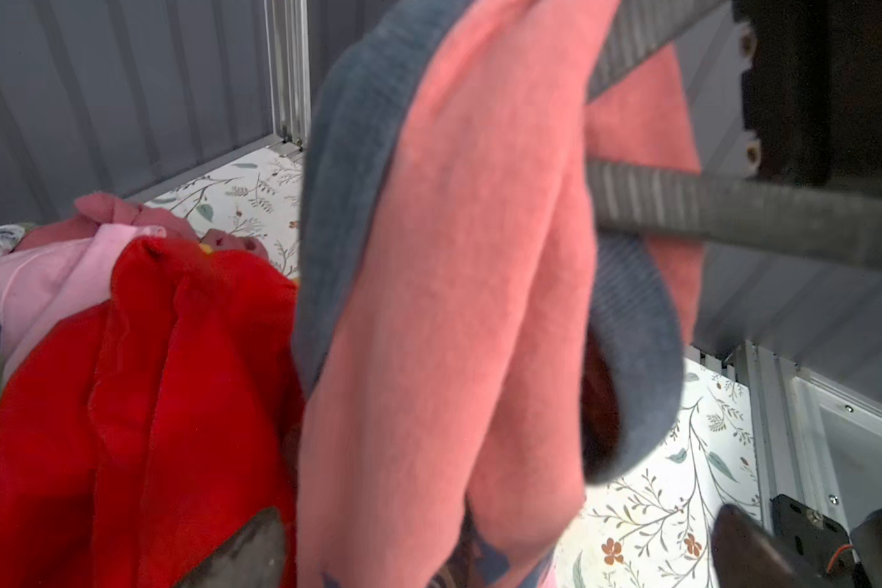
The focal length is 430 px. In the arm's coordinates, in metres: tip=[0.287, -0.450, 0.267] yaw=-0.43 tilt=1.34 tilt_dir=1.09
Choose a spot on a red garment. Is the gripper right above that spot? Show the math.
Red garment: pixel (153, 405)
Where the gripper would land: (493, 534)
Error right in the image ≈ -0.125 m
Error up in the image ≈ 0.069 m
Image right, in the arm's axes = (cos(yaw), sin(yaw)) = (cos(-0.43), sin(-0.43)) = (0.909, -0.417)
Image up, in the arm's axes = (-sin(yaw), cos(yaw)) = (0.417, 0.909)
Move = error right × image right + error up × image up = -0.125 × (0.909, -0.417) + 0.069 × (0.417, 0.909) = (-0.085, 0.115) m
New position = tip + move = (0.287, -0.450) + (-0.085, 0.115) = (0.202, -0.335) m
Length of the move = √((-0.085)² + 0.115²) = 0.143 m
Lined up (within 0.02 m)? 0.143 ≥ 0.02, so no
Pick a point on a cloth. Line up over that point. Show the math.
Cloth: pixel (459, 267)
Where the gripper would land: (493, 534)
Error right in the image ≈ -0.018 m
Error up in the image ≈ 0.010 m
Image right, in the arm's axes = (cos(yaw), sin(yaw)) = (cos(-0.43), sin(-0.43)) = (0.909, -0.417)
Image up, in the arm's axes = (-sin(yaw), cos(yaw)) = (0.417, 0.909)
Move = error right × image right + error up × image up = -0.018 × (0.909, -0.417) + 0.010 × (0.417, 0.909) = (-0.012, 0.017) m
New position = tip + move = (0.287, -0.450) + (-0.012, 0.017) = (0.275, -0.433) m
Length of the move = √((-0.012)² + 0.017²) = 0.021 m
Lined up to begin with (within 0.02 m)? 0.021 ≥ 0.02, so no
